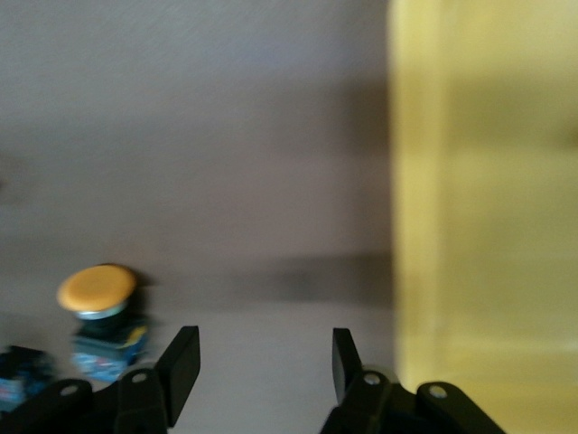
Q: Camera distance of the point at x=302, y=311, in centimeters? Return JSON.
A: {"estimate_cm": 21.7}
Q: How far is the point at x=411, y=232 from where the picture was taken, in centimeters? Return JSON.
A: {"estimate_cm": 16.6}
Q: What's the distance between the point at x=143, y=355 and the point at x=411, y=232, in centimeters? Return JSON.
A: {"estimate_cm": 20.8}
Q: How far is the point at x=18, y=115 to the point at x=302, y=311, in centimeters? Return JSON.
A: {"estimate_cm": 19.7}
